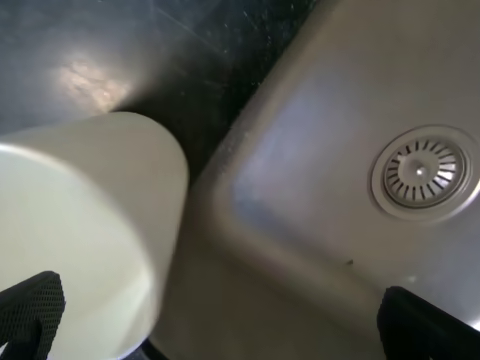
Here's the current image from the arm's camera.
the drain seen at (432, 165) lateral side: right
